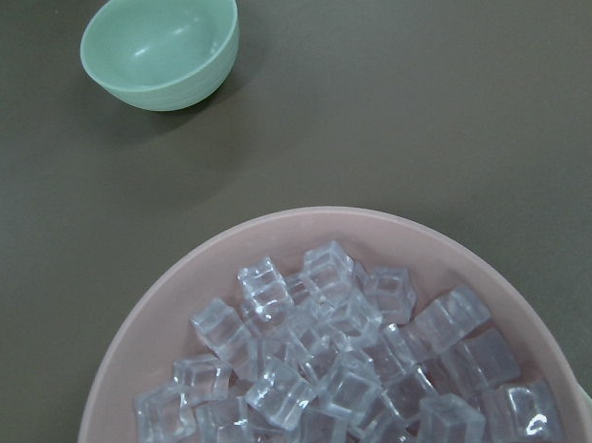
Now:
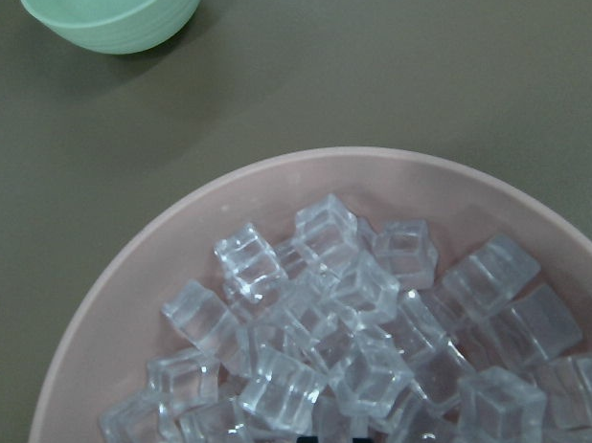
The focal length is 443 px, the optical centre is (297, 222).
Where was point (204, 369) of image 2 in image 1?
[219, 371]
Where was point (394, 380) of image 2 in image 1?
[367, 394]
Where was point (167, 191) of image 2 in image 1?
[194, 224]
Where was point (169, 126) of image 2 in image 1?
[200, 170]
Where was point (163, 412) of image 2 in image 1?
[183, 402]
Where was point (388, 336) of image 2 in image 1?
[370, 359]
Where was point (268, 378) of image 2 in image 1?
[271, 383]
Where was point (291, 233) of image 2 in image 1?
[300, 268]
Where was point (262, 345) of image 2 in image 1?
[268, 357]
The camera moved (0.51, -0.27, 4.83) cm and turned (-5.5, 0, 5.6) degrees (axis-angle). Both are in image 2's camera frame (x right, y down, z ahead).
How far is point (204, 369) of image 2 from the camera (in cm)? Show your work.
Match in image 1: (219, 371)
Lens distortion: small
Corrected for the turn = (219, 371) rotated by (5.5, 0, -5.6) degrees = (234, 332)
Disparity in y = 332 - 369 = -37 px
Pixels from centre = 332 - 222 = 110 px
Depth = (focal length × move down - pixels from centre × move ahead) / disparity = (443 × (-0.27) - 110 × 4.83) / (-37) = (-119.61 - 531.3) / (-37) = -650.91 / (-37) = 17.6 cm
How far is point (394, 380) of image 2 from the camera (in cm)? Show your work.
Match in image 1: (367, 394)
Lens distortion: small
Corrected for the turn = (367, 394) rotated by (5.5, 0, -5.6) degrees = (379, 339)
Disparity in y = 339 - 380 = -41 px
Pixels from centre = 339 - 222 = 117 px
Depth = (focal length × move down - pixels from centre × move ahead) / disparity = (443 × (-0.27) - 117 × 4.83) / (-41) = (-119.61 - 565.11) / (-41) = -684.72 / (-41) = 16.7 cm
